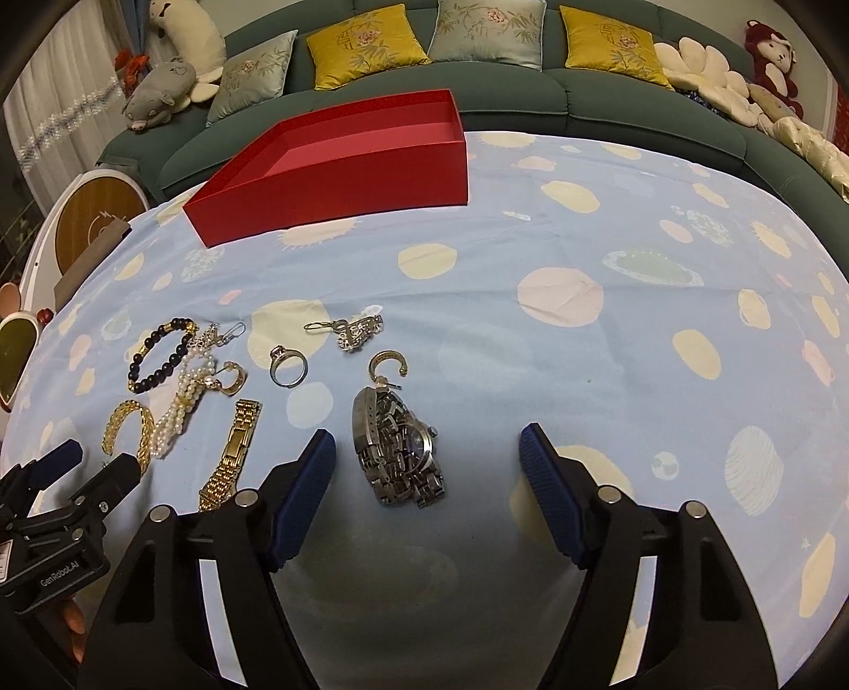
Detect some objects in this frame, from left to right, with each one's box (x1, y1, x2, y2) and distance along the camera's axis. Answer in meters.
- red box: [184, 90, 468, 247], 0.185 m
- gold bracelet: [199, 399, 262, 511], 0.115 m
- gold hoop earring: [203, 361, 247, 396], 0.146 m
- silver ring: [269, 345, 308, 389], 0.156 m
- silver dangle earring: [304, 315, 384, 353], 0.158 m
- silver dangle earring: [352, 350, 445, 508], 0.112 m
- gold hoop earring: [368, 350, 408, 390], 0.141 m

